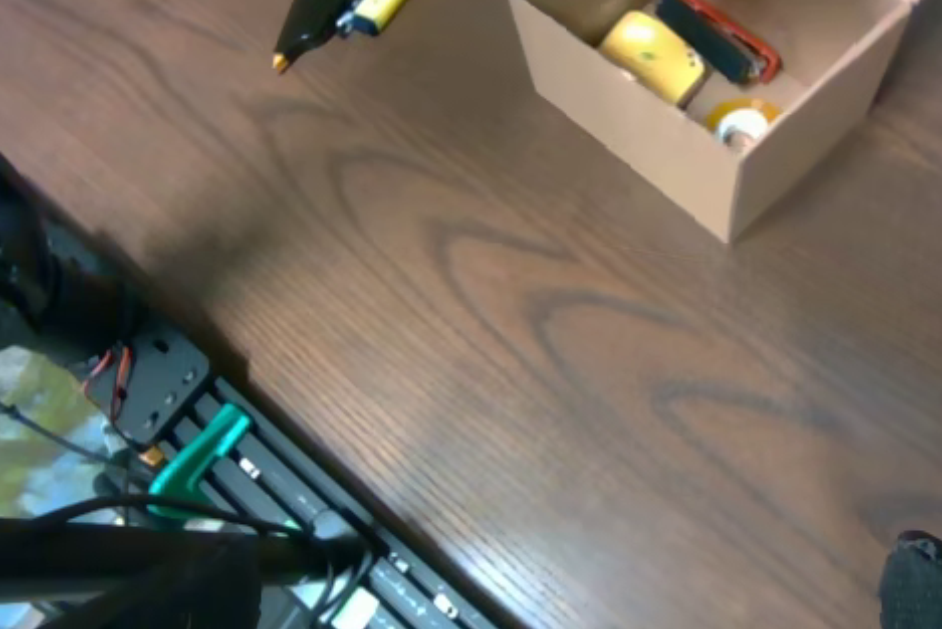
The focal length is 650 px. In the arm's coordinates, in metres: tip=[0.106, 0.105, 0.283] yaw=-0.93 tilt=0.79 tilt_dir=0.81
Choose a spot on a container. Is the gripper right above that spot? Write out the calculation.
Container: at (806, 125)
Spot straight below the gripper: (650, 583)
Error right in the picture ≈ 0.101 m
Error up in the picture ≈ 0.240 m
Picture right, in the arm's axes = (cos(yaw), sin(yaw)) = (cos(-0.93), sin(-0.93)) = (0.598, -0.802)
Picture up, in the arm's axes = (-sin(yaw), cos(yaw)) = (0.802, 0.598)
Move = error right · picture right + error up · picture up = 0.101 · (0.598, -0.802) + 0.240 · (0.802, 0.598) = (0.253, 0.063) m
Target = tip + move = (0.106, 0.105) + (0.253, 0.063) = (0.359, 0.168) m
Length of the move = √(0.253² + 0.063²) = 0.261 m
Lined up (within 0.02 m)? 0.261 ≥ 0.02, so no
